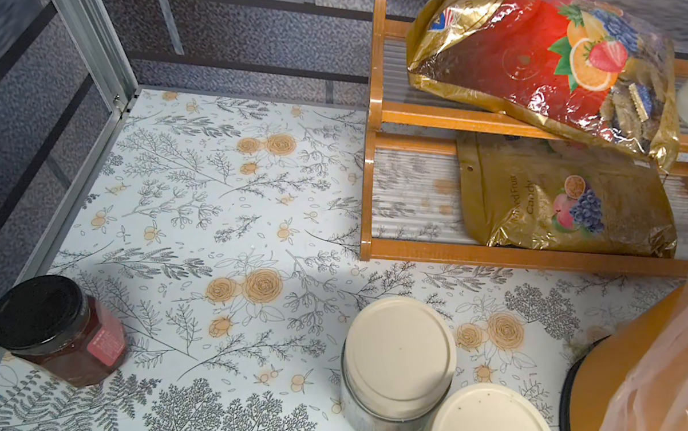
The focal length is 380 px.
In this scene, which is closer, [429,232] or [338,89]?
[429,232]

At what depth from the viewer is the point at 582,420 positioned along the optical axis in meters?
0.294

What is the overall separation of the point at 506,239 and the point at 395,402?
0.844 feet

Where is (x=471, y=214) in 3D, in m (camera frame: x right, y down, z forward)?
(0.152, 0.000, 0.442)

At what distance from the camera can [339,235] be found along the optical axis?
453mm

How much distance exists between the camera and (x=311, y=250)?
1.444 feet

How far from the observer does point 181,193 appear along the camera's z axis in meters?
0.486

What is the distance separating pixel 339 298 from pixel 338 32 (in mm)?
343

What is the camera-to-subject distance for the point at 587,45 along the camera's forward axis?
31.1 centimetres

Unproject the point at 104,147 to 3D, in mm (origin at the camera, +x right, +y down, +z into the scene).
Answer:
(-294, -75, 542)

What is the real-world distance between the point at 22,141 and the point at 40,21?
0.133 meters

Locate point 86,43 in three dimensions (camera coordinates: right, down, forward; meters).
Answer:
(-0.321, -0.200, 0.570)

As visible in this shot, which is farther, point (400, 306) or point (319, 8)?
point (319, 8)

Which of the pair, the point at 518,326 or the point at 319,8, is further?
the point at 319,8

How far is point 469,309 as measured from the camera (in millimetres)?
396

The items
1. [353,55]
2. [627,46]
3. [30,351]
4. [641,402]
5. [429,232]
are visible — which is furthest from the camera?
[353,55]

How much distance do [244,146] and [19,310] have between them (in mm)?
295

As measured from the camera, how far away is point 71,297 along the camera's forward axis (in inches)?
12.12

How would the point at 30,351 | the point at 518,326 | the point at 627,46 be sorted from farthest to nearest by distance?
the point at 518,326, the point at 627,46, the point at 30,351

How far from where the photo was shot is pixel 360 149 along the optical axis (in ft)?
1.770

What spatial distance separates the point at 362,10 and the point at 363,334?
418mm

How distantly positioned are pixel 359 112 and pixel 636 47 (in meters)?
0.349

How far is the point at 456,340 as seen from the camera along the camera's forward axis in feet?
1.227
